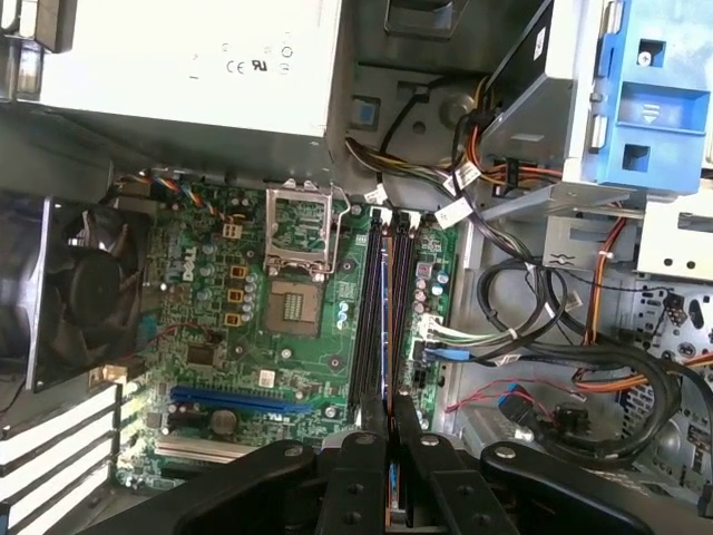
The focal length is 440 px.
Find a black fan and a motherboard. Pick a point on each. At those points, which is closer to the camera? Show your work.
Black fan: pixel (90, 311), depth ≈ 24.1 cm
Motherboard: pixel (253, 290), depth ≈ 34.0 cm
Depths: 24.1 < 34.0
Answer: black fan
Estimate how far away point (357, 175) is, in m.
0.346
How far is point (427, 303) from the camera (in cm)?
33.6
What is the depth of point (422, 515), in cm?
9.9
